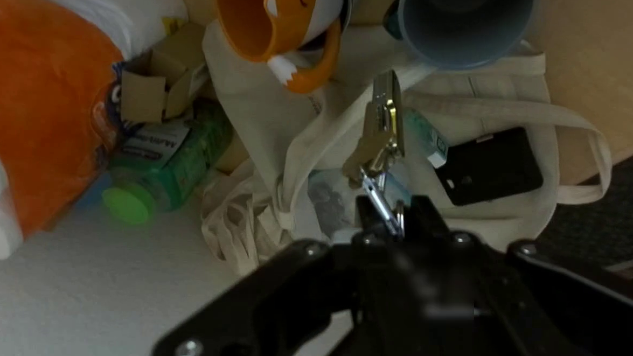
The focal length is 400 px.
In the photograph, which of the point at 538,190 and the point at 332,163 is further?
the point at 538,190

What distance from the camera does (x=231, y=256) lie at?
2.065 ft

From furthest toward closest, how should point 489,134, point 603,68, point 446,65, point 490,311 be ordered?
point 489,134 → point 603,68 → point 446,65 → point 490,311

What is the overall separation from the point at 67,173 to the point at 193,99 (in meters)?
0.17

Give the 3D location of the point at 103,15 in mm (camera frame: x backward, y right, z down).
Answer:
(-393, -210, -161)

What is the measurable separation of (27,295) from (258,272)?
1.859ft

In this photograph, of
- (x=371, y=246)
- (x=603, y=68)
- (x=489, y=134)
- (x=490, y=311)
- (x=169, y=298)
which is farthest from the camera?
(x=169, y=298)

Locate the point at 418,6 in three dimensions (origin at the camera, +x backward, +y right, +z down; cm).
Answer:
(-31.3, 8.1, -13.7)

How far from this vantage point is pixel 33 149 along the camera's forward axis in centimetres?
33.4

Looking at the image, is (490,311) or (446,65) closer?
(490,311)

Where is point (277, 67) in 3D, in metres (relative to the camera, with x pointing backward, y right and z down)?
(-0.320, -0.031, -0.090)

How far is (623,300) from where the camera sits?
0.10 metres

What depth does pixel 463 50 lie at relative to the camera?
0.993 ft

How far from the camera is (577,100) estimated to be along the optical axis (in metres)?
0.43

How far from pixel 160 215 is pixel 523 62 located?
577 millimetres

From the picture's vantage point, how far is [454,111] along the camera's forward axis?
17.80 inches

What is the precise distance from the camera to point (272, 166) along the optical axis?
564 mm

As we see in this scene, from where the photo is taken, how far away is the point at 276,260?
11.5 centimetres

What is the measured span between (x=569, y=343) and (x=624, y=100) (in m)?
0.45

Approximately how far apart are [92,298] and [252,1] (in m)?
0.46

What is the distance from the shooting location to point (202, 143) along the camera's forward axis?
515 millimetres

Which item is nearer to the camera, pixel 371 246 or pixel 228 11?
pixel 371 246

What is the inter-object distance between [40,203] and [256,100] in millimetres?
261
